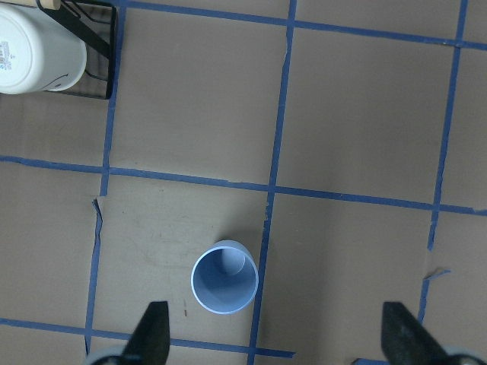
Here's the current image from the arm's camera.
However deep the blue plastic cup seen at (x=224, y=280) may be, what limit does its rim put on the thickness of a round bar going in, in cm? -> 7.5 cm.
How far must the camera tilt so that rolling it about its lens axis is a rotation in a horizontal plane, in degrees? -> 1 degree.
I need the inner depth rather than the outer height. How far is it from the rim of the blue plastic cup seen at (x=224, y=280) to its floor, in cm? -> 10.2 cm.
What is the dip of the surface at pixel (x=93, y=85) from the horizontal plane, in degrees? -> 7 degrees.
